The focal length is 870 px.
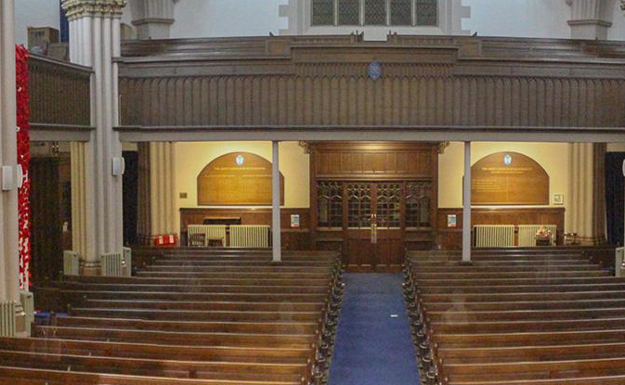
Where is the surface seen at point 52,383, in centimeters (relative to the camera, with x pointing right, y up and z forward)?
(-234, -173, 795)

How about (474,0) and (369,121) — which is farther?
(474,0)

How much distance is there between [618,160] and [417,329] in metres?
9.37

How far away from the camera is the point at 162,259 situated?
603 inches

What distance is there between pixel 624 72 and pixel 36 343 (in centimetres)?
1149

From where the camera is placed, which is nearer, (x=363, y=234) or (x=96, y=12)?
(x=96, y=12)

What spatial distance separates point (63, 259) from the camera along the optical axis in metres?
16.5

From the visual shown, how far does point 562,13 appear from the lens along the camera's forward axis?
66.0 ft

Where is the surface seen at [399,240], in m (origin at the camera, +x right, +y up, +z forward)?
(1.97, -1.09, 19.47)

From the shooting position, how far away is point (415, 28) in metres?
20.8

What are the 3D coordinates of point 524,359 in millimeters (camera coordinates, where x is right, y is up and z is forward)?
(2105, -1662, 8482)

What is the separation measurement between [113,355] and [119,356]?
0.06 metres

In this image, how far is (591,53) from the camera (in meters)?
17.2

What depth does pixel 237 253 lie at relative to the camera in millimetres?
16350

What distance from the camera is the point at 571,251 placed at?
51.3 ft

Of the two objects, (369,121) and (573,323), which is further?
(369,121)

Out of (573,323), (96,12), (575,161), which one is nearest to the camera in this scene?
(573,323)

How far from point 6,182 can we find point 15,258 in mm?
1005

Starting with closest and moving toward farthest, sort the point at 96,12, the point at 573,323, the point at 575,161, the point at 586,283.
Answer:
the point at 573,323
the point at 586,283
the point at 96,12
the point at 575,161

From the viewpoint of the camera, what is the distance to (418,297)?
1206cm

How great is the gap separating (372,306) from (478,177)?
6726mm

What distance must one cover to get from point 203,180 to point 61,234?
461 cm

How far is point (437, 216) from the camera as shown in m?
19.8
